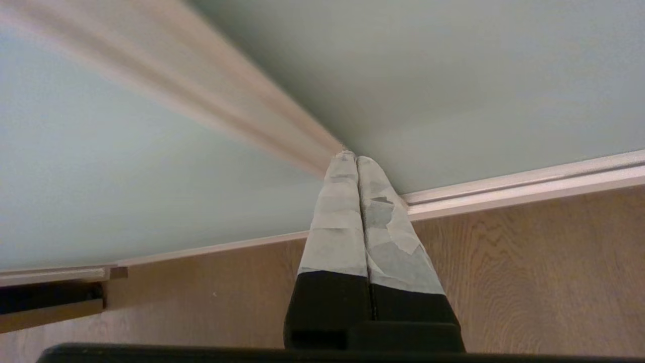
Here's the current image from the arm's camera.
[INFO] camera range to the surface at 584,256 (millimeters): 637
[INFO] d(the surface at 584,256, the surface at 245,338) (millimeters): 773
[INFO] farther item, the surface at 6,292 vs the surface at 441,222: surface at 6,292
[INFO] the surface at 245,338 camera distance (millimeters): 795
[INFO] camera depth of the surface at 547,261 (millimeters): 655
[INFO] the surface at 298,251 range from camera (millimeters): 825
